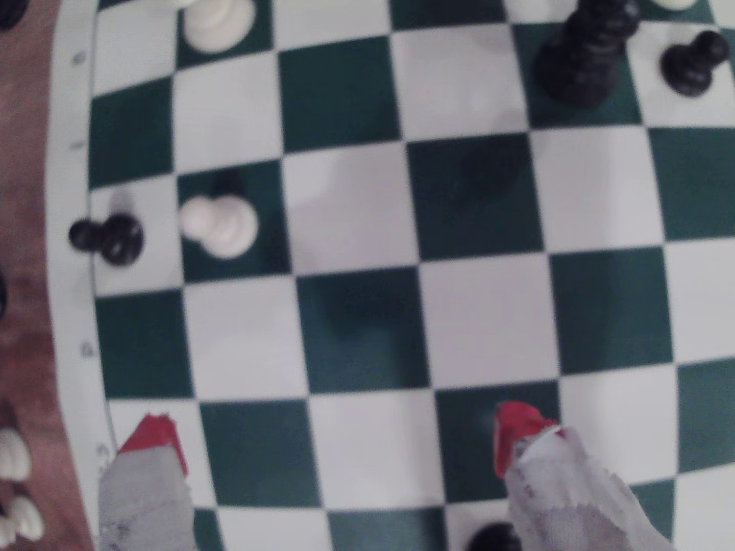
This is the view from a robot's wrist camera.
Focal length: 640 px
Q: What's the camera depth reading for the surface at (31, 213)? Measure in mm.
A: 202 mm.
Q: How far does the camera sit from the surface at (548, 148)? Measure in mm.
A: 178 mm.
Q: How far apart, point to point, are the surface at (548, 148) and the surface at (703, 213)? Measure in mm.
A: 53 mm.
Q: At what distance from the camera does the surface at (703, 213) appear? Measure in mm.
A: 171 mm.
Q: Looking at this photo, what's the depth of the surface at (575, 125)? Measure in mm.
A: 177 mm.
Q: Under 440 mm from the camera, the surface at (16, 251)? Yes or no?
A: Yes.
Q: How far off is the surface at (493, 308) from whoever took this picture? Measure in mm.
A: 179 mm.
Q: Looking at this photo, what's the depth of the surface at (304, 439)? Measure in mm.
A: 186 mm.
